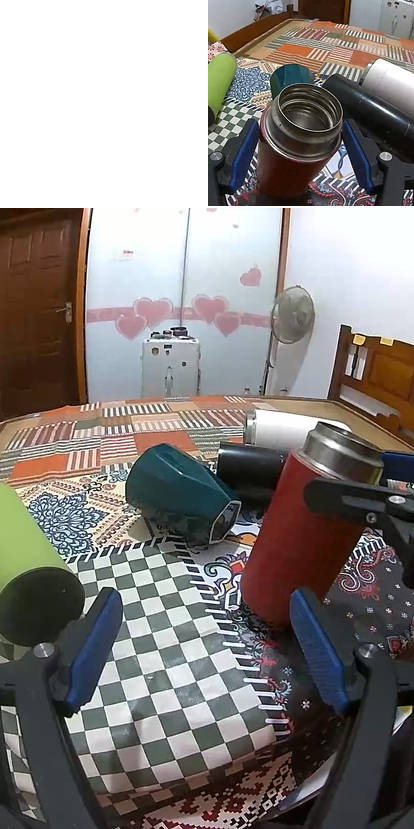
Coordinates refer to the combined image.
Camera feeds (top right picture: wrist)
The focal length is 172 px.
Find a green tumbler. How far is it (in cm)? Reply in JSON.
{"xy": [210, 88], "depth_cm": 25.0}
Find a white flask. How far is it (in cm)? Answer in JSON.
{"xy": [401, 88], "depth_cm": 22.2}
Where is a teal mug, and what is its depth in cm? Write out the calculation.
Location: (290, 75)
Edge pixels: (270, 85), (309, 70)
Size in the image = sqrt((309 - 270)^2 + (85 - 70)^2) = 42 px
True size ≈ 6.7 cm
Depth = focal length * true size / size in the image = 172 * 6.7 / 42 = 27.4 cm
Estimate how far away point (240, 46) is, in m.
0.93
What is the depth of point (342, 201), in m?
0.16
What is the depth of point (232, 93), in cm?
33.1
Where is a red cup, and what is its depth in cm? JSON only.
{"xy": [296, 135], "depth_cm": 9.4}
